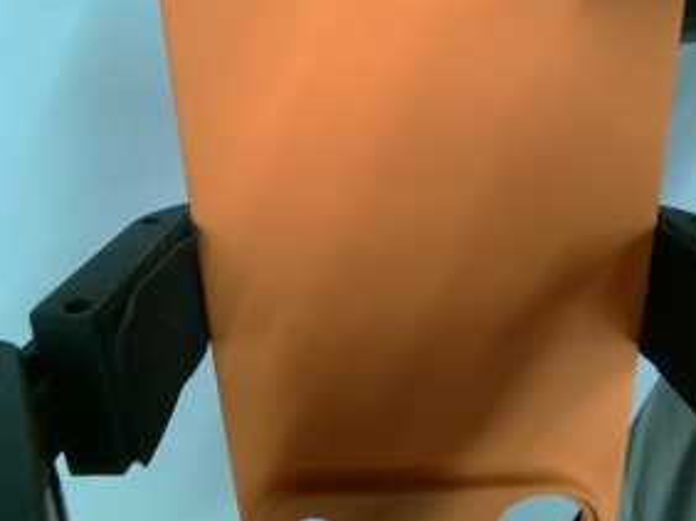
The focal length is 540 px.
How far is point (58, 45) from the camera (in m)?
0.138
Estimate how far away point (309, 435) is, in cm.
9.0
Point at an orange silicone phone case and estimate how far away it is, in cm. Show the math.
Pixel: (418, 220)
Edges: (201, 234), (652, 234)
Size in pixels = 652 - 201 = 451 px
Physical size ~ 6.8 cm
Depth = focal length * physical size / size in pixels = 540 * 6.8 / 451 = 8.1 cm
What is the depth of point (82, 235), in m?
0.149
